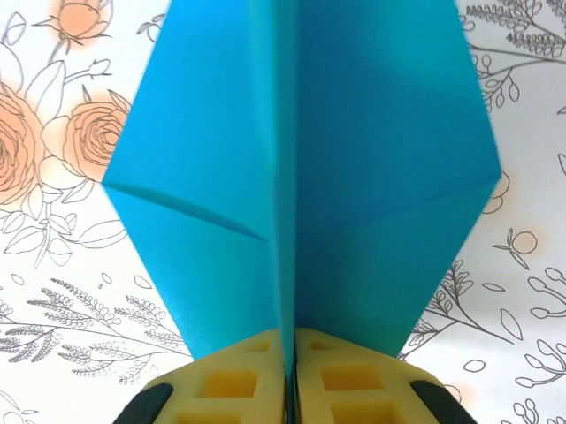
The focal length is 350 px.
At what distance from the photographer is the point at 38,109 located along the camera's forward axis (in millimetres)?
113

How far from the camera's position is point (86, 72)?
109mm

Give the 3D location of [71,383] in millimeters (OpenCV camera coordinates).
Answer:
(-80, 64, 127)

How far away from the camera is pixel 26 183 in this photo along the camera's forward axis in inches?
4.61

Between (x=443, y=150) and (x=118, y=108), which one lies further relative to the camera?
(x=118, y=108)

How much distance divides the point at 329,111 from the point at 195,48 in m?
0.038

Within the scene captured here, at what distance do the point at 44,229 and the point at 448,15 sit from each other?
0.461 feet

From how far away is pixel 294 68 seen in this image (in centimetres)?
8.1

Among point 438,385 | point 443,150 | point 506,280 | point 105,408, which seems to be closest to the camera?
point 438,385

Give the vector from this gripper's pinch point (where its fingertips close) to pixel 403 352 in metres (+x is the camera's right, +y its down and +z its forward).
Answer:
(0.037, 0.010, 0.017)

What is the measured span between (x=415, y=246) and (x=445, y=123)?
0.100 ft

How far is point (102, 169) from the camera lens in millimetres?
113

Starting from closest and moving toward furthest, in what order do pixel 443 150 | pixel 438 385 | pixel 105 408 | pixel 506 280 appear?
pixel 438 385 → pixel 443 150 → pixel 506 280 → pixel 105 408

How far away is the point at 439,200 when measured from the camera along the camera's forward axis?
0.267ft

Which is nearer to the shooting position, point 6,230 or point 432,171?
point 432,171

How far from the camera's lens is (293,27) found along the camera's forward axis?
8.1 centimetres

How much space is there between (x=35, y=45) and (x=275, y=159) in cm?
9.3

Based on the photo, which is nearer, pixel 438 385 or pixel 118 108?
pixel 438 385

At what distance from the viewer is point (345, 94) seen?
3.17 inches

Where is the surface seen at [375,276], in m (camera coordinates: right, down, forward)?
(0.022, 0.016, 0.083)

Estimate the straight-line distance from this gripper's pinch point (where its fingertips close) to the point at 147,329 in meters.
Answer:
0.056

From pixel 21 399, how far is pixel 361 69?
0.166 metres

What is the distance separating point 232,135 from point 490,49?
75 millimetres

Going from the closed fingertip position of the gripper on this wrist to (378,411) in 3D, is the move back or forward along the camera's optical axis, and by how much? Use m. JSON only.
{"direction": "back", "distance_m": 0.035}

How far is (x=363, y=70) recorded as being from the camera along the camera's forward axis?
0.081 metres

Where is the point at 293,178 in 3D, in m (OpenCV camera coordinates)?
(0.002, -0.008, 0.080)

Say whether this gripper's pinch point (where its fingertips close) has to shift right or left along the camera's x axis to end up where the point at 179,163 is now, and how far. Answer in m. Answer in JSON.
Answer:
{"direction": "left", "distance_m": 0.027}
